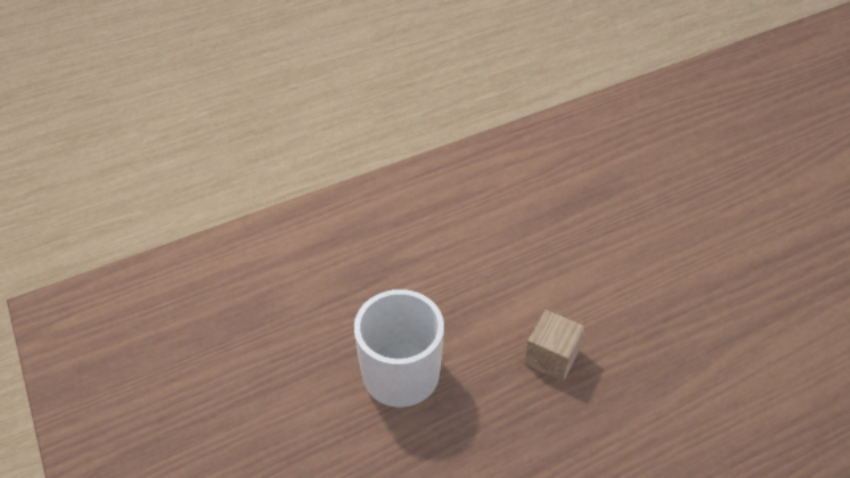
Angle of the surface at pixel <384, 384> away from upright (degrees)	2°
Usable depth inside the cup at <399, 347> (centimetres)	7 cm
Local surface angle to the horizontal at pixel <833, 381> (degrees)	0°
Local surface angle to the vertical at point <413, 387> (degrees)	2°
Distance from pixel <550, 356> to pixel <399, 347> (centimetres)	14 cm
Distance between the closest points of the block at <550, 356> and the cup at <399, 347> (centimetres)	8 cm
